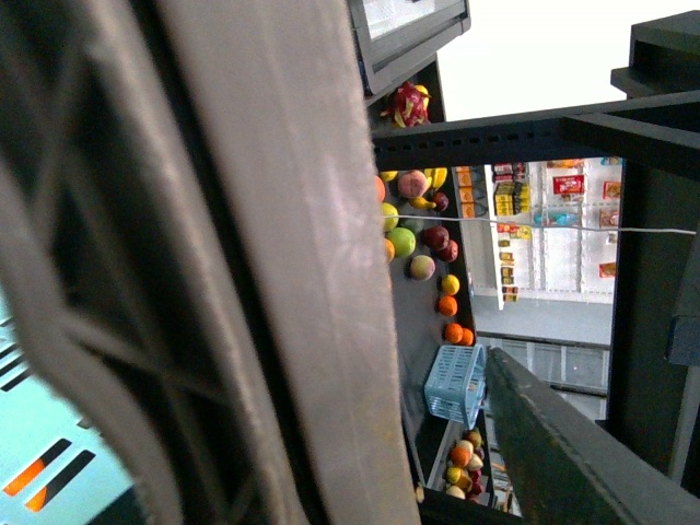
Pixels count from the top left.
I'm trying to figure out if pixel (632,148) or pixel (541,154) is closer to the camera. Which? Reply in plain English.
I'd say pixel (632,148).
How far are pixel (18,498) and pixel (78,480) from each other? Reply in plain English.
~0.8 inches
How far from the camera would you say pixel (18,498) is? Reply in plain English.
The camera is 6.3 inches from pixel (18,498).
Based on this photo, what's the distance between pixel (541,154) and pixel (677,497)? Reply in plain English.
Approximately 23.4 inches.
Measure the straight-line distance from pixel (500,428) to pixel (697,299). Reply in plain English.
Estimated: 8.1 inches.
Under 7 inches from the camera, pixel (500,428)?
Yep.
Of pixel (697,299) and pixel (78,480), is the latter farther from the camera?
Nope.
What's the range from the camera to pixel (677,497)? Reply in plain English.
About 2.4 inches.
